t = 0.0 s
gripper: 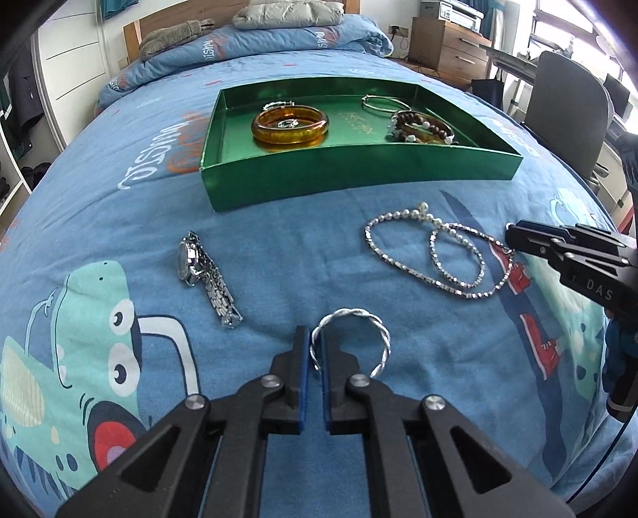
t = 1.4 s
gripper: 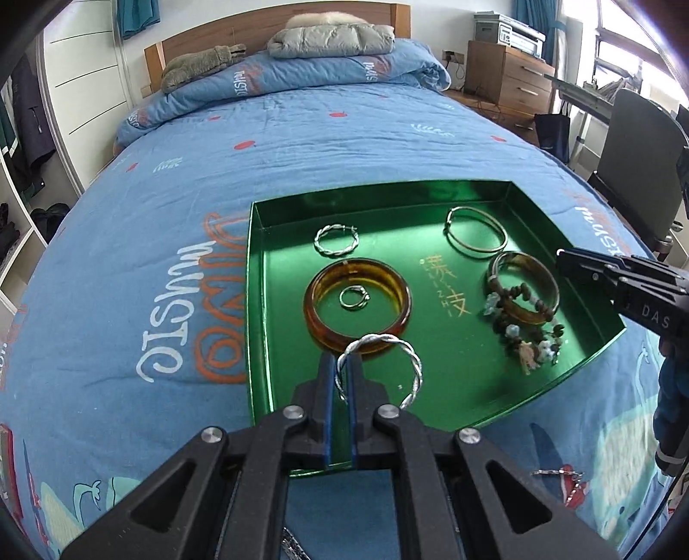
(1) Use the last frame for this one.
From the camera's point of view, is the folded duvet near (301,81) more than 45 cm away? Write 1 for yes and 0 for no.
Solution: 1
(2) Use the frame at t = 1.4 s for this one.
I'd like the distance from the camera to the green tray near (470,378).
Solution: I'd say 15.3 cm.
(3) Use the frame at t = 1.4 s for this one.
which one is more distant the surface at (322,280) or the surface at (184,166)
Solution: It's the surface at (184,166).
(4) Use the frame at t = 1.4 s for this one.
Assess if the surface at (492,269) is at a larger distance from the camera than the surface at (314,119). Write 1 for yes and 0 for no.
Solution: 0
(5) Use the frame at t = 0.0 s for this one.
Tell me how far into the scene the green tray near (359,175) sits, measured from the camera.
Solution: Its depth is about 15.7 cm.
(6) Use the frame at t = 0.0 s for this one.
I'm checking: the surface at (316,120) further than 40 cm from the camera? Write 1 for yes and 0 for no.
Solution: 0
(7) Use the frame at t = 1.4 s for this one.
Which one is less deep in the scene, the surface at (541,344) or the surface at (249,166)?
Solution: Closer: the surface at (541,344)
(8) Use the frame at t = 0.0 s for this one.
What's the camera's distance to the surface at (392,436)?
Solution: That's 5.1 cm.
